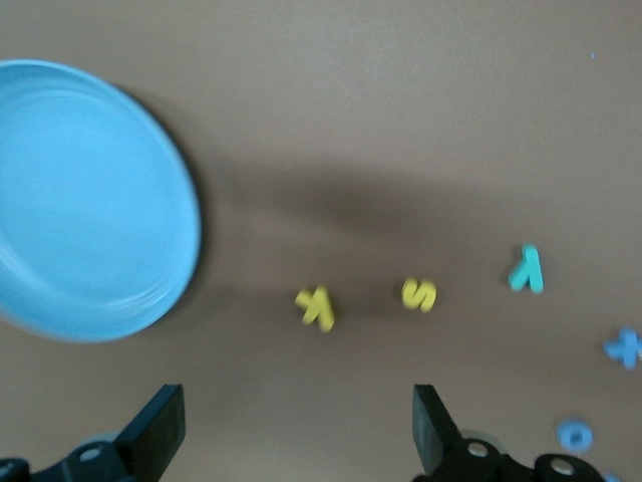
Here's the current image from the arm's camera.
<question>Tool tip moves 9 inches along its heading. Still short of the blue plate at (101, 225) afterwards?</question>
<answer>no</answer>
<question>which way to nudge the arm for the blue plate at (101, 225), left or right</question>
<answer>left</answer>
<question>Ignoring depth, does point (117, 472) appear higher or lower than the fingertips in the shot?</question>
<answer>lower</answer>
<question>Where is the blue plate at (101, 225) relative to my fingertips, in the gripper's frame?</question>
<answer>left by 6.1 inches, up by 2.6 inches and forward by 5.0 inches</answer>
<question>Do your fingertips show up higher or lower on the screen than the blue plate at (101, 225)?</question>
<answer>lower</answer>
